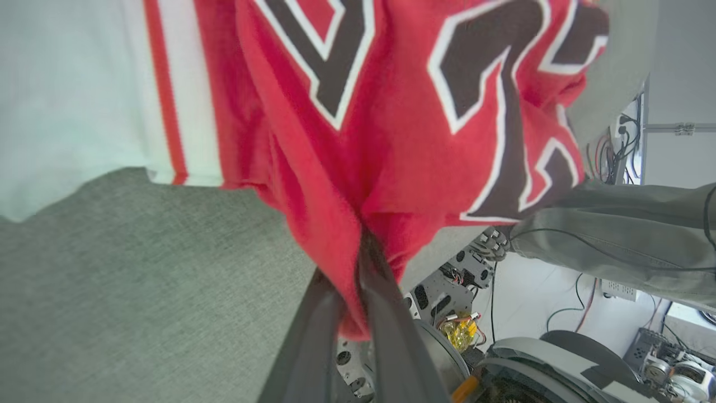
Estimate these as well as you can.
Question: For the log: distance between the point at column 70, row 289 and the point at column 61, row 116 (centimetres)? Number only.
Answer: 6.2

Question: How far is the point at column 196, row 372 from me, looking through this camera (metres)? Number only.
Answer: 0.132

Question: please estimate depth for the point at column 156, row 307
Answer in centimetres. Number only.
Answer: 11.3

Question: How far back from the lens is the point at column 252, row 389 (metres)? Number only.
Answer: 0.154

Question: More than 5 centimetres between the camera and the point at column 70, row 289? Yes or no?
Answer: Yes

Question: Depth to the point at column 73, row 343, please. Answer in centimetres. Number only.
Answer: 9.9

